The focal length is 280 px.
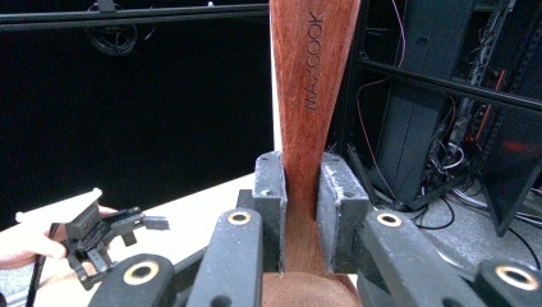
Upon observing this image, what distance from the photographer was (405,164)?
131.9 cm

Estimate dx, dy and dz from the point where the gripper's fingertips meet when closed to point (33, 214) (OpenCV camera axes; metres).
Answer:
(-0.308, 0.070, 0.236)

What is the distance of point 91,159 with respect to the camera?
100.3 cm

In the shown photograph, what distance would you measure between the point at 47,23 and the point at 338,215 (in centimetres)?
93.3

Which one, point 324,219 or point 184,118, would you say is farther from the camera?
point 184,118

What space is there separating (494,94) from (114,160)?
129.7 cm

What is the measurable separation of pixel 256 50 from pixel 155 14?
1.464ft

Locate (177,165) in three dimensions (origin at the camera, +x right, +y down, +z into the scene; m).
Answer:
(-0.401, 0.053, 1.192)

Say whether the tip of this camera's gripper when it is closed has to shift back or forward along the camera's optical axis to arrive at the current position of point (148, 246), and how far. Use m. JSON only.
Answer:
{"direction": "forward", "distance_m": 0.393}

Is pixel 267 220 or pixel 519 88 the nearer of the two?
pixel 267 220

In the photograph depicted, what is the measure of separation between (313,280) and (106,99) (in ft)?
3.449

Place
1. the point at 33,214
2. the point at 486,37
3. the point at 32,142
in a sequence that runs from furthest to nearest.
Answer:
the point at 486,37 > the point at 32,142 > the point at 33,214

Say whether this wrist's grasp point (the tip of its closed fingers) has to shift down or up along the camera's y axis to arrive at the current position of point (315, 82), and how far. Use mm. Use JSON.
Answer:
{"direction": "up", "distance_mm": 26}

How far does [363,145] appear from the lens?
4.888ft

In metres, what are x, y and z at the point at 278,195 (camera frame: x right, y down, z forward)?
(0.002, 0.011, 0.075)

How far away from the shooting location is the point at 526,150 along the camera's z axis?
1086 millimetres

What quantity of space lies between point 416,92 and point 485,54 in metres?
0.483

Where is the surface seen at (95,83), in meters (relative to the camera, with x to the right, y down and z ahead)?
(-0.579, -0.230, 0.912)

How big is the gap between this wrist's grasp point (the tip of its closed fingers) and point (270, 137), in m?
1.297

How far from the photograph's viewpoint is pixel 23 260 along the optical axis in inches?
15.15

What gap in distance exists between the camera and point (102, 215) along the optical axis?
1.366 ft

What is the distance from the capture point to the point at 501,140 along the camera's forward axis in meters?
1.334

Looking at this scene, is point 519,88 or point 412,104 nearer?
point 412,104

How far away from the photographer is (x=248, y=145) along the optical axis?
1353 millimetres

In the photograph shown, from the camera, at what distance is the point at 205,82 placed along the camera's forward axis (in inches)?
43.63

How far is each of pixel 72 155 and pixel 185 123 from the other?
40.9 cm

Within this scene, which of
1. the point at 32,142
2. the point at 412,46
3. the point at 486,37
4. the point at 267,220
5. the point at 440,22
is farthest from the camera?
the point at 486,37
